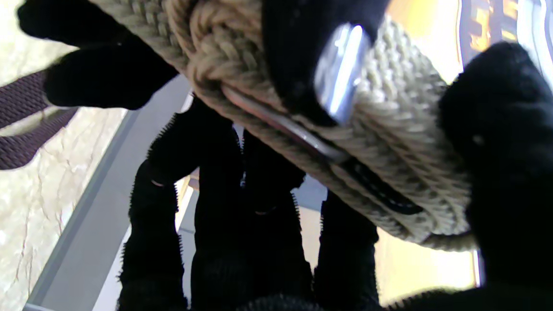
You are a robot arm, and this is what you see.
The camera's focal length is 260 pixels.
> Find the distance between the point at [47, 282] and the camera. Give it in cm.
The camera is 34 cm from the point at [47, 282].
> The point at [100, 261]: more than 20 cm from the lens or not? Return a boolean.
True
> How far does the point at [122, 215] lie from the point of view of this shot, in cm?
About 38 cm.
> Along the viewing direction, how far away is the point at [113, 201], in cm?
Around 39 cm.
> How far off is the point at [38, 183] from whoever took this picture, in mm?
Depth: 282 mm.
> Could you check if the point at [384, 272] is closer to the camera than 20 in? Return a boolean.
True
